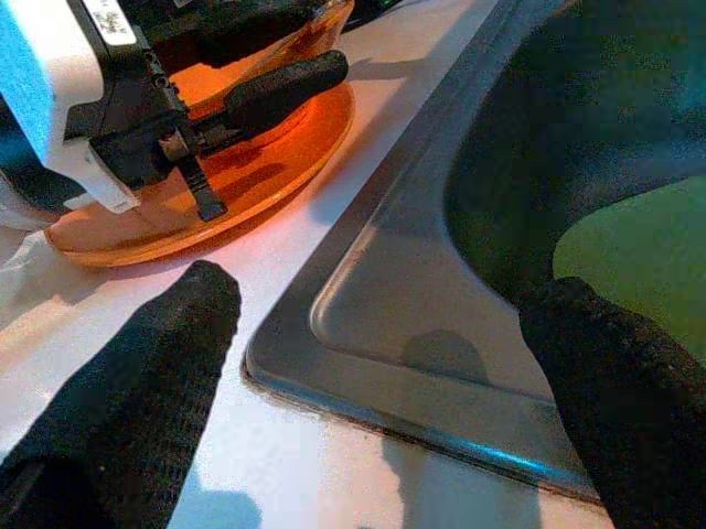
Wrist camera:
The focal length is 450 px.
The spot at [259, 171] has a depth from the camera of 27.0 cm.
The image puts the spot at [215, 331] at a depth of 8.7 cm.
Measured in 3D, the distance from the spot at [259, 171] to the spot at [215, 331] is 19.8 cm.
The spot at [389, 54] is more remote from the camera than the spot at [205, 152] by 14.7 cm.
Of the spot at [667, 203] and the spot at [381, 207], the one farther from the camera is the spot at [667, 203].
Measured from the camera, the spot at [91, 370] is 6.4 cm away.
